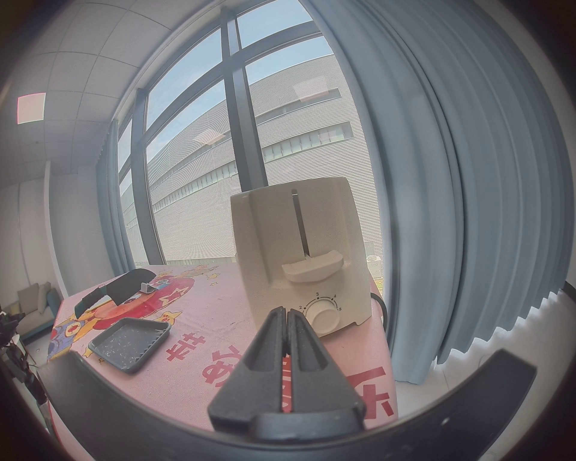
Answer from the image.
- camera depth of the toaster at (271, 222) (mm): 129
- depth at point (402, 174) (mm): 407
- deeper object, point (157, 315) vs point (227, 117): point (227, 117)
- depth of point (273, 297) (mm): 127
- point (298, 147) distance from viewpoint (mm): 654
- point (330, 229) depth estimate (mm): 138
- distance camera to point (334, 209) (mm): 138
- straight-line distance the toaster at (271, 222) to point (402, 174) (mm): 494
